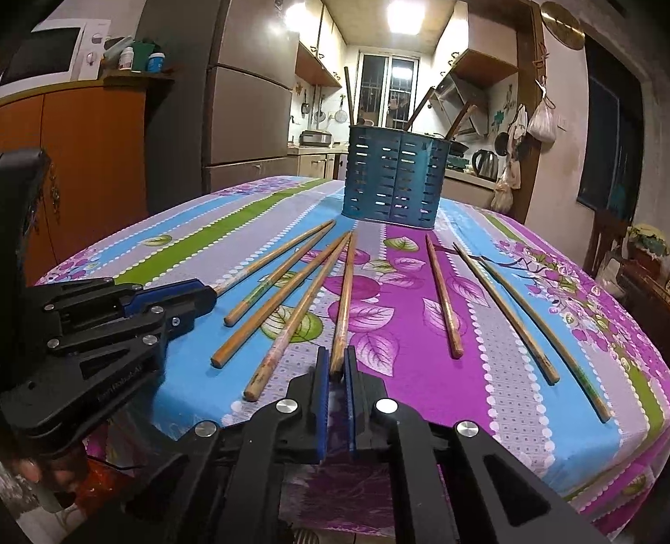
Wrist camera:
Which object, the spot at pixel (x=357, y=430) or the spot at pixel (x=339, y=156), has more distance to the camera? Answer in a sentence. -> Of the pair the spot at pixel (x=357, y=430) and the spot at pixel (x=339, y=156), the one farther out is the spot at pixel (x=339, y=156).
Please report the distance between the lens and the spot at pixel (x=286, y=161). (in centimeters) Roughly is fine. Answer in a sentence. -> In camera coordinates, the spot at pixel (x=286, y=161) has a depth of 123 cm.
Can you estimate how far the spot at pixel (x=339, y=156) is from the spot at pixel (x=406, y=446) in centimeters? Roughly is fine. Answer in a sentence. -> Measured in 3D, the distance from the spot at pixel (x=406, y=446) to the spot at pixel (x=339, y=156) is 319 cm.
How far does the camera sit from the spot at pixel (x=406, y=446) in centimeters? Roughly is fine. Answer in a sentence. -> The distance from the camera to the spot at pixel (x=406, y=446) is 6 cm.
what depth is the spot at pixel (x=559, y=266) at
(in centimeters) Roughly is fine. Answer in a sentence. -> The z-distance from the camera to the spot at pixel (x=559, y=266) is 31 cm.
